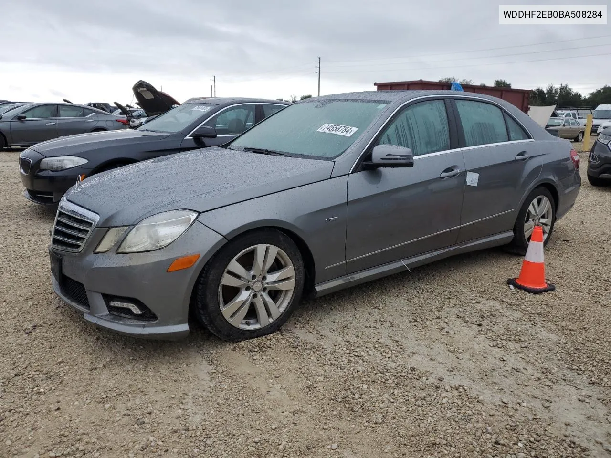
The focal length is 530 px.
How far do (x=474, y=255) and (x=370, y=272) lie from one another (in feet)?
6.04

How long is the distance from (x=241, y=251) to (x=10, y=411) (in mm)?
1419

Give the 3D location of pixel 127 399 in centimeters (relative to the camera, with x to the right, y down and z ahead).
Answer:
(-92, 88, 273)

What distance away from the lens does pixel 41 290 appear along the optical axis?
4090 millimetres

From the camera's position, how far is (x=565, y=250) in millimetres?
5492

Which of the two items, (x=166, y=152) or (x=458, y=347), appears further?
(x=166, y=152)

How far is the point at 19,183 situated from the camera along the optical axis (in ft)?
30.0

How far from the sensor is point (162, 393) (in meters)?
2.80

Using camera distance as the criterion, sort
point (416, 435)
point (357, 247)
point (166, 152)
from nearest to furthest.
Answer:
point (416, 435) → point (357, 247) → point (166, 152)

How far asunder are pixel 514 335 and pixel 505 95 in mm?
16959

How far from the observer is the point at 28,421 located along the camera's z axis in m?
2.54

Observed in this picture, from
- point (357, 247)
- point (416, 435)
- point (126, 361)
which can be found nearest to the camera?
point (416, 435)

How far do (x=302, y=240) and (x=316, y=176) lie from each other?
0.44m

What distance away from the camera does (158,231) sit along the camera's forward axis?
293 cm

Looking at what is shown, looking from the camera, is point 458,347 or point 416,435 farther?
point 458,347

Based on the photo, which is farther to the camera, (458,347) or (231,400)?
(458,347)

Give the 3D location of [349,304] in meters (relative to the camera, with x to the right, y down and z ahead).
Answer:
(0.33, 0.57, 3.98)

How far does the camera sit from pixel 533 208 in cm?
501

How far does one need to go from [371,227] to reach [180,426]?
184 centimetres

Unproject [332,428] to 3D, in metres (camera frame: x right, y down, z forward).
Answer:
(0.13, 0.96, 2.54)

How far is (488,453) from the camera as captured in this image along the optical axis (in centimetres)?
239

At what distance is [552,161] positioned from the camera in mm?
5047

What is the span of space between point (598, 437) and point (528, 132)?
3.20 metres
